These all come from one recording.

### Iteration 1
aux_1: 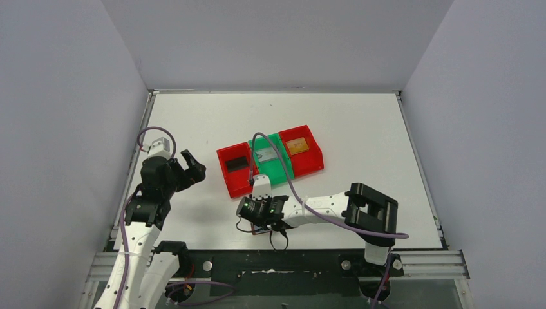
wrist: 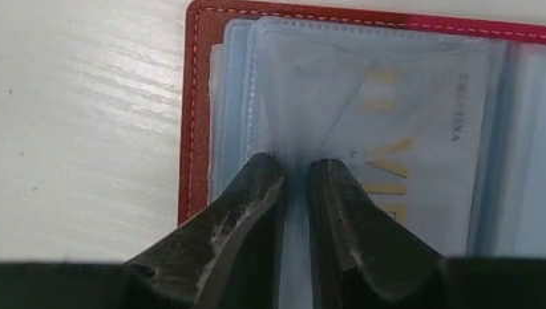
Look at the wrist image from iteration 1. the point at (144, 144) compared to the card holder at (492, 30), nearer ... card holder at (492, 30)

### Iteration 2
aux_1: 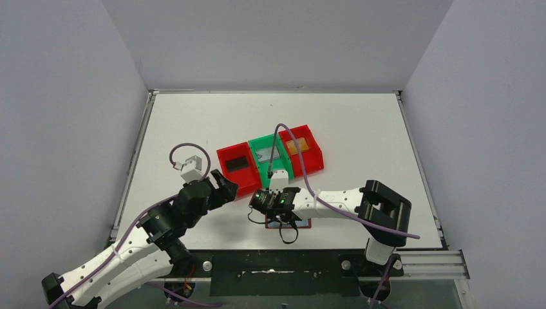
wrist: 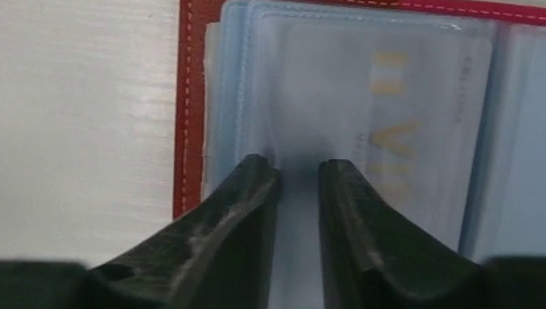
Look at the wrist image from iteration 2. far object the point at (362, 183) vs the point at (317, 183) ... point at (317, 183)
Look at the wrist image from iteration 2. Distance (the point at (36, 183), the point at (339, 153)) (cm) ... 9.4
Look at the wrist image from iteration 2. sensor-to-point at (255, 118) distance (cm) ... 15.8
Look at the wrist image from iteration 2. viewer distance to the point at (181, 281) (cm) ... 7.1
